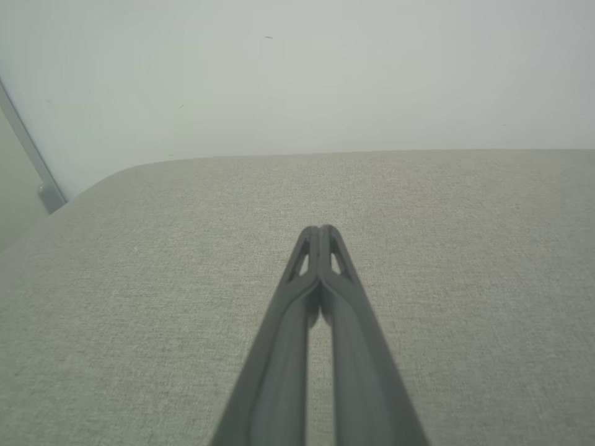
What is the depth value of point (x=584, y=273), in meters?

0.214 meters

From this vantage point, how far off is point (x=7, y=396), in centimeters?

21.1 centimeters

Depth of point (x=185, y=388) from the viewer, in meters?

0.198 meters

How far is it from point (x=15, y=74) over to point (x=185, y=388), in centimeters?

85.1 centimeters

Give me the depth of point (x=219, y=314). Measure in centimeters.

23.7 centimeters

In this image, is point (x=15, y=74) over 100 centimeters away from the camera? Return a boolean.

false

